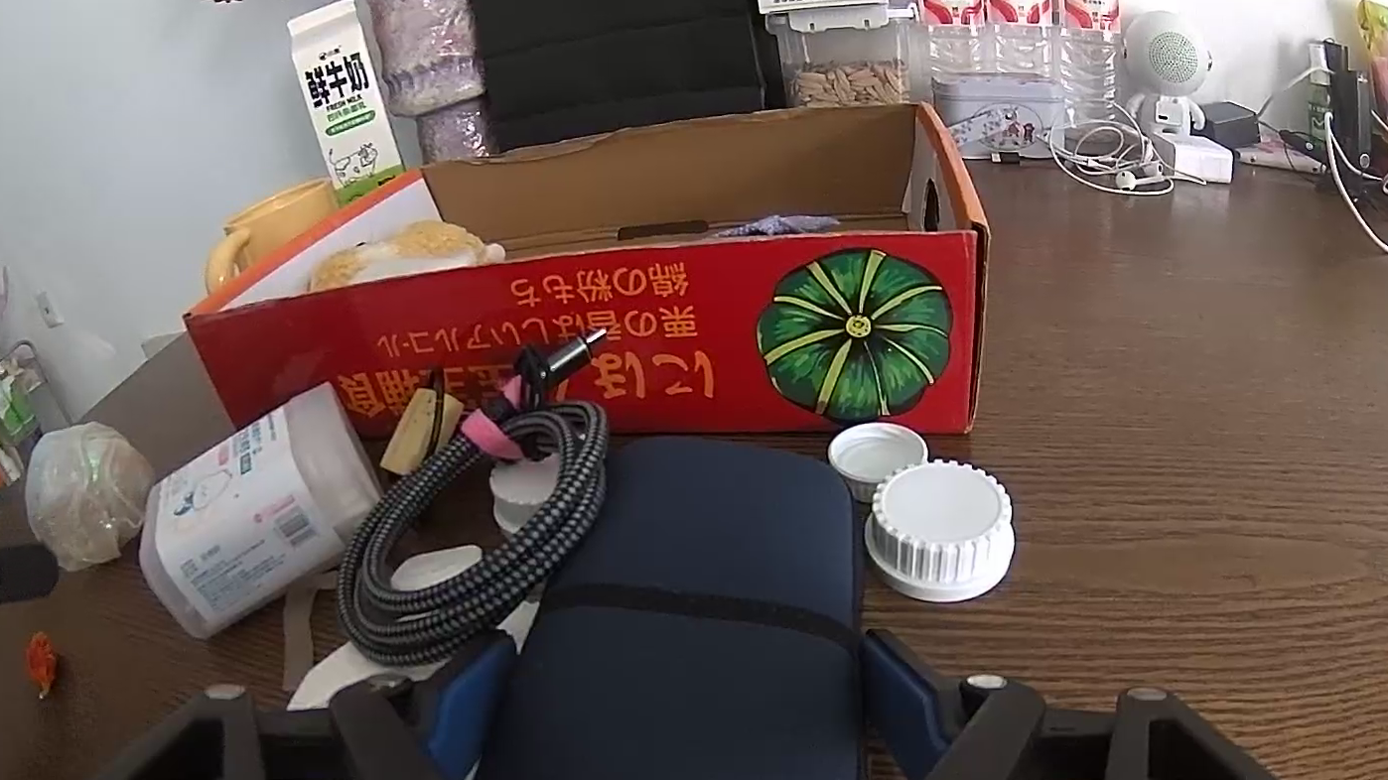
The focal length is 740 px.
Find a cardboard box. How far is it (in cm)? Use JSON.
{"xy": [854, 323], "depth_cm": 21.2}
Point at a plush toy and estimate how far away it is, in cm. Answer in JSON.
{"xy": [401, 255], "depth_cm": 33.2}
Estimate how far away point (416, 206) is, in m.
0.438
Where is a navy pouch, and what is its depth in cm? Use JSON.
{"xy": [683, 699], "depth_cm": 11.9}
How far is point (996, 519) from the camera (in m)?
0.175
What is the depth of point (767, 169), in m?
0.402
